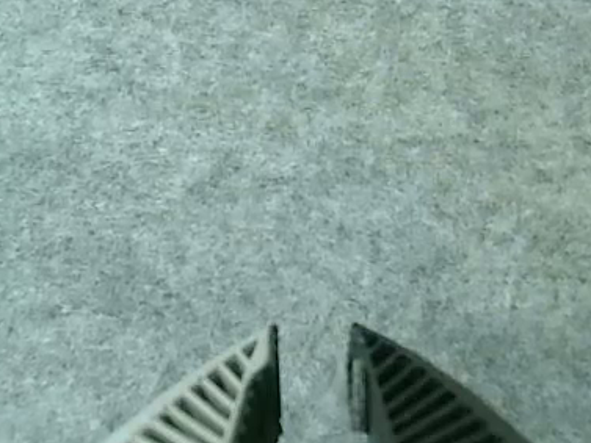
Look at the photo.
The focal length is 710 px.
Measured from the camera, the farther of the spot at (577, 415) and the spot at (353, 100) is the spot at (353, 100).
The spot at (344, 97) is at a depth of 23.3 centimetres.
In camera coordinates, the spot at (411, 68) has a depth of 23.6 centimetres.
